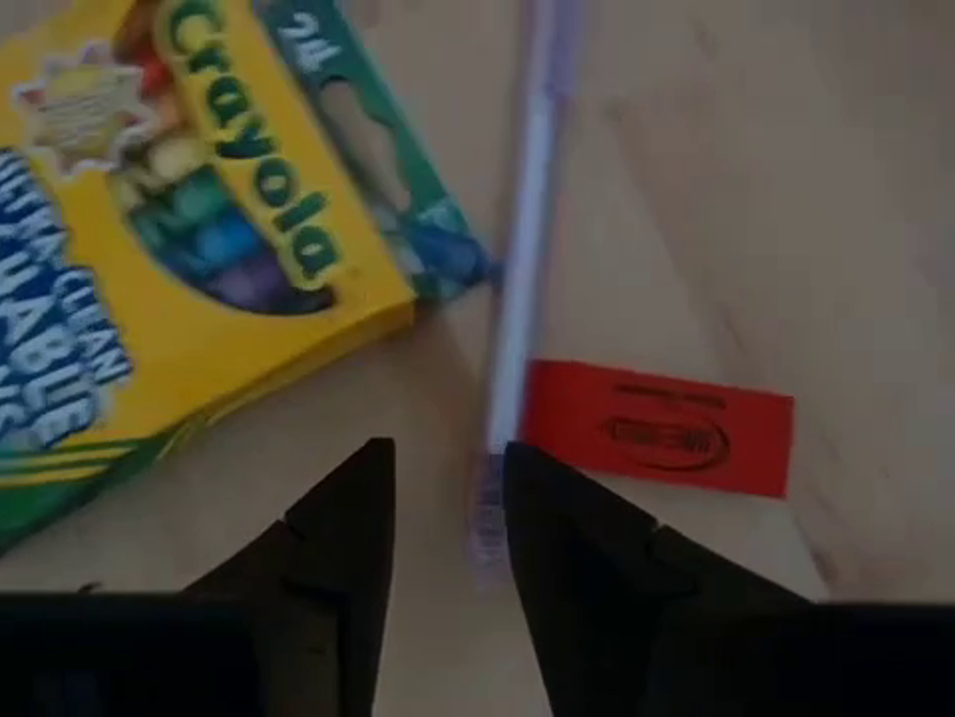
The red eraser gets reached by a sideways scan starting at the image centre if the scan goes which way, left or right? Right.
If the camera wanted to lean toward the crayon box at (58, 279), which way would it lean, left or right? Left.
